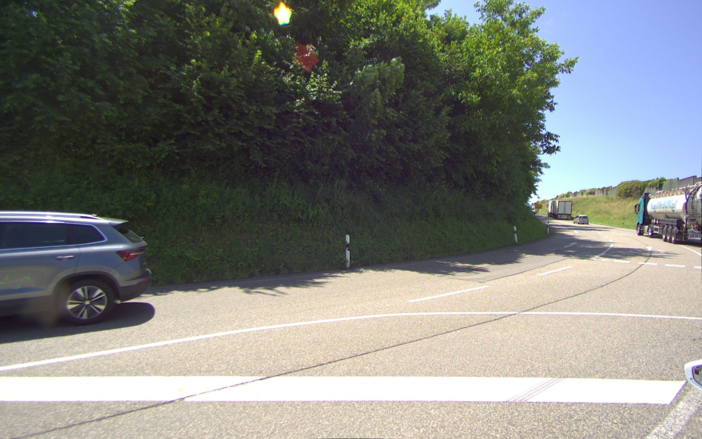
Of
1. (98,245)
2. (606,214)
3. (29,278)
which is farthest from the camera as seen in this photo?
(606,214)

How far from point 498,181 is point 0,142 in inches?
1059

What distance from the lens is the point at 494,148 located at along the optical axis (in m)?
23.5

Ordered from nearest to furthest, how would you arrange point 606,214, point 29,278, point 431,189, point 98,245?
point 29,278 < point 98,245 < point 431,189 < point 606,214

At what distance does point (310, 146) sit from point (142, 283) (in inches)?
363

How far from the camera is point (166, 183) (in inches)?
437

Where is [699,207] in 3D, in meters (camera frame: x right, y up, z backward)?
(20.80, 0.83, -21.62)

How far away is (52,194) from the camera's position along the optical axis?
9.11 m

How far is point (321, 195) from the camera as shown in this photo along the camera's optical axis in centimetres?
1370

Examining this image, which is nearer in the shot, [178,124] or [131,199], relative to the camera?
[131,199]

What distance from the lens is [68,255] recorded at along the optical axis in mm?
5263

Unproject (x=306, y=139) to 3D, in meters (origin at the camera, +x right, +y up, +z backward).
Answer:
(-1.81, 3.03, -13.71)

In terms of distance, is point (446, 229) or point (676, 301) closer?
point (676, 301)

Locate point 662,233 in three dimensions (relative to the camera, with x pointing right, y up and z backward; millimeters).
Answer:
(22466, -835, -26163)

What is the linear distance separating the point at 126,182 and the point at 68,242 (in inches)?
214

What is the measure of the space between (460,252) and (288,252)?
302 inches

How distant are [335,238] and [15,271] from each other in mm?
9085

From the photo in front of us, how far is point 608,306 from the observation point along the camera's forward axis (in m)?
6.54

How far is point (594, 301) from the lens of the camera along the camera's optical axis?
686cm

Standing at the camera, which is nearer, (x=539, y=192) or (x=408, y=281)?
(x=408, y=281)

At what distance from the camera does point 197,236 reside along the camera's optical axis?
413 inches

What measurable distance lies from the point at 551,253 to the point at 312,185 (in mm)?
10468

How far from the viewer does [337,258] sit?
39.6ft
